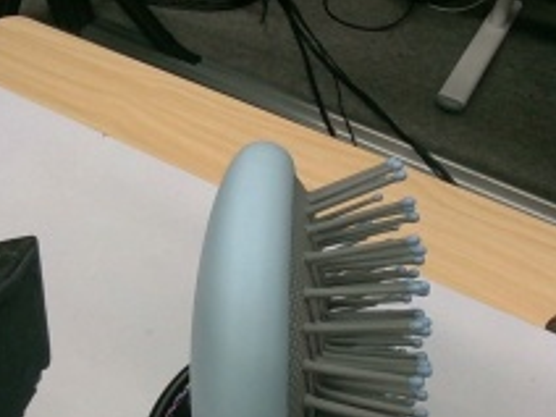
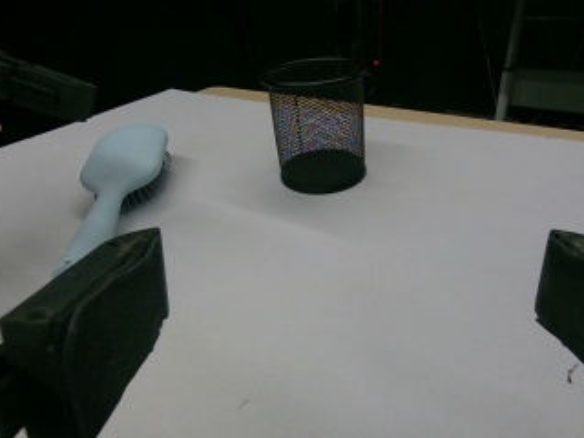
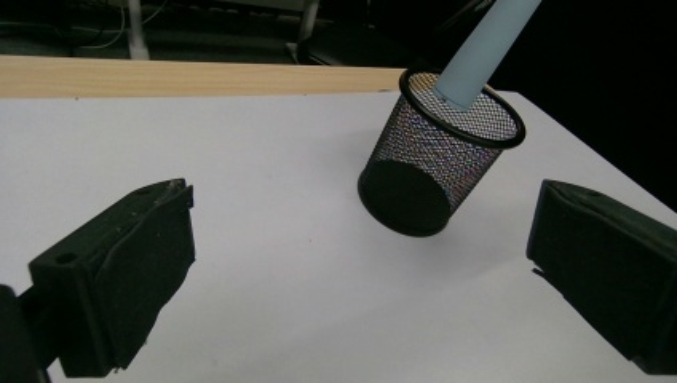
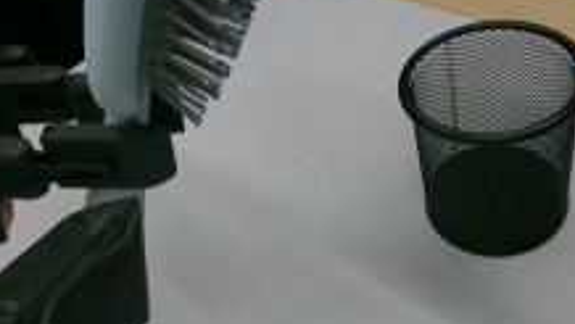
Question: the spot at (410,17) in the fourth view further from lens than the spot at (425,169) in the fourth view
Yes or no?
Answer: yes

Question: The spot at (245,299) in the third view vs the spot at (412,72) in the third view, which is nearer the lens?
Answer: The spot at (245,299) in the third view is nearer.

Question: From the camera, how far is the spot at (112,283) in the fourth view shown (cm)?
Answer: The spot at (112,283) in the fourth view shown sits about 7.9 centimeters away.

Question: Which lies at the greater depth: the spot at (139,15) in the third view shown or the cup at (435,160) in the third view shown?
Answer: The spot at (139,15) in the third view shown is deeper.

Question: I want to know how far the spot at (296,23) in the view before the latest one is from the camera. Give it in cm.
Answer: Its depth is about 214.9 centimeters.

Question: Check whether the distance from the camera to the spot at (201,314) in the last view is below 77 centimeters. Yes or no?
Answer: yes

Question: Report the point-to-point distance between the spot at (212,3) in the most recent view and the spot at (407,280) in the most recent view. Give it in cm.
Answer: I'd say 21.8 centimeters.

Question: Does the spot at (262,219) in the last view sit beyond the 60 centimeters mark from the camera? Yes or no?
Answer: no

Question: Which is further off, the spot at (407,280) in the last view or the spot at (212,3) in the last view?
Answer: My answer is the spot at (407,280) in the last view.

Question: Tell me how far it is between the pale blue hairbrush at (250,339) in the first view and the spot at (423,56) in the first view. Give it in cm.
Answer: That's roughly 154.8 centimeters.

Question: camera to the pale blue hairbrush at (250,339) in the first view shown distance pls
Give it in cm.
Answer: About 8.3 centimeters from the camera.

